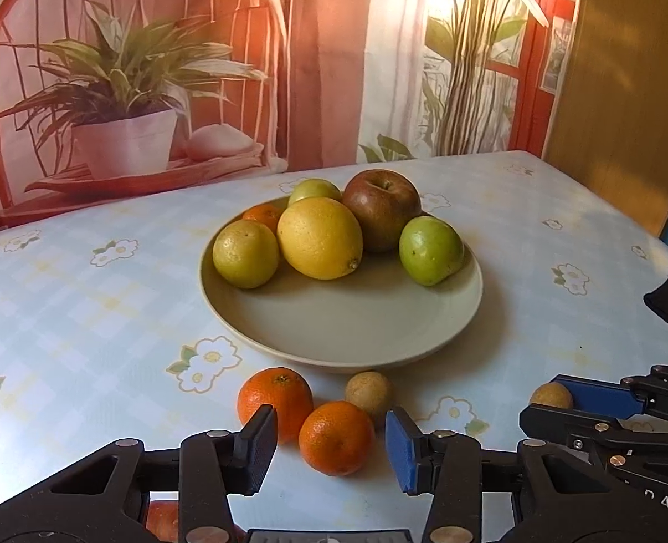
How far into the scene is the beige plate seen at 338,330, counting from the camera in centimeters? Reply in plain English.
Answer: It's about 26.1 cm away.
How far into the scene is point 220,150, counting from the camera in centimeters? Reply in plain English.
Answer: It's about 52.4 cm away.
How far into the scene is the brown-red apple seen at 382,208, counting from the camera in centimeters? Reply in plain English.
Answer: It's about 29.4 cm away.
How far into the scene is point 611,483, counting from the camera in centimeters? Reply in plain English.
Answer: It's about 6.3 cm away.
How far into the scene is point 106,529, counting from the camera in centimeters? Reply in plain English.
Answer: It's about 5.2 cm away.
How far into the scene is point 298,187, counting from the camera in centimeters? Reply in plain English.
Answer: It's about 32.7 cm away.
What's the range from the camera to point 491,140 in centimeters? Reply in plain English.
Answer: Its depth is about 65.6 cm.
